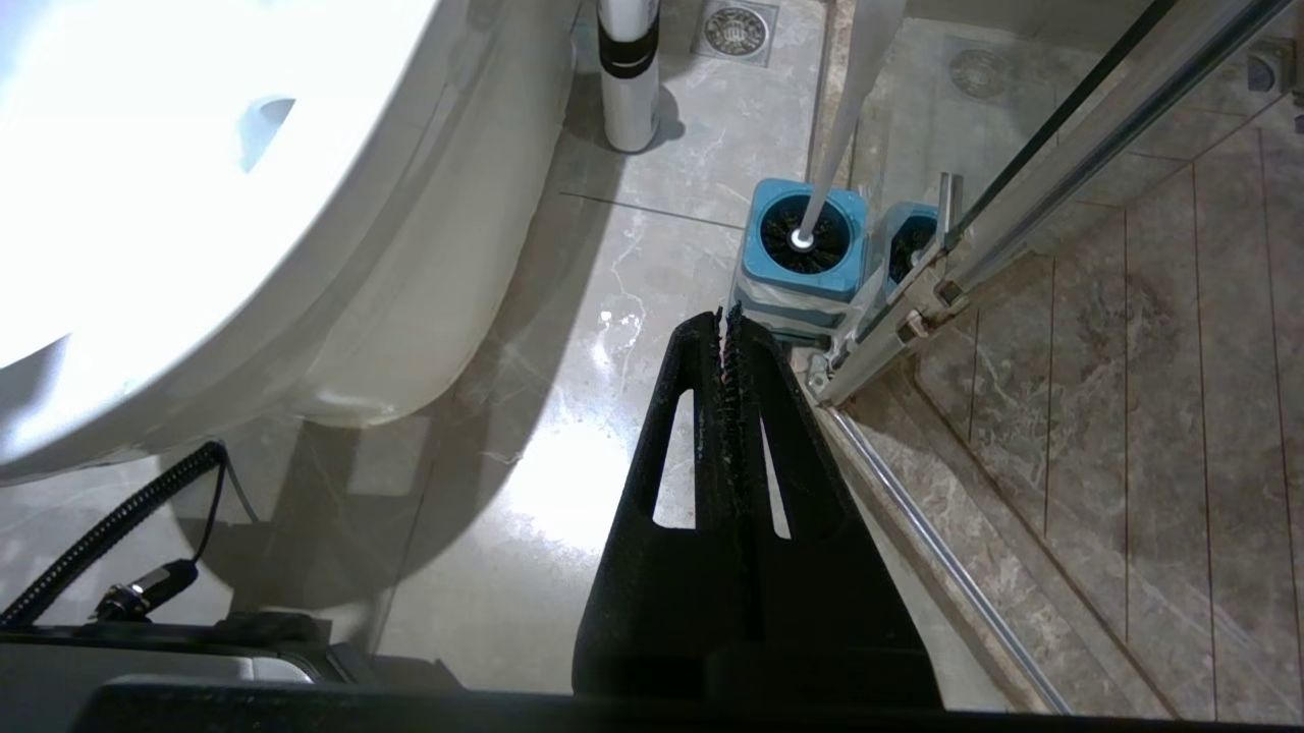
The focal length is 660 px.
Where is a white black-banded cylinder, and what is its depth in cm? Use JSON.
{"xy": [629, 70], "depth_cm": 65.6}
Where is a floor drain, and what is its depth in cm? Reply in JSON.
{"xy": [734, 29], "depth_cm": 85.8}
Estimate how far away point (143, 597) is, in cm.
48.5
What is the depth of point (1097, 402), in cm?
69.2
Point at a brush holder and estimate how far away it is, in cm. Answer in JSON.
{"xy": [805, 239], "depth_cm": 57.1}
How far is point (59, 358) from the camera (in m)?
0.283
